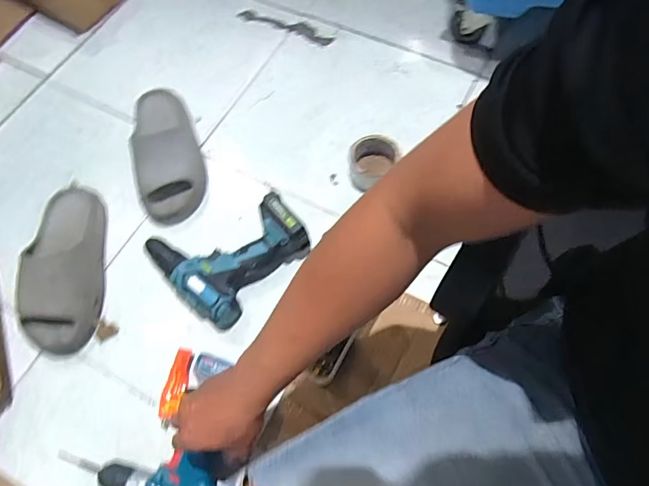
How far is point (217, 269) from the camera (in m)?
0.668
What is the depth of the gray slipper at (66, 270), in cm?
72.0
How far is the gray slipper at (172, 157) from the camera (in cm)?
79.9
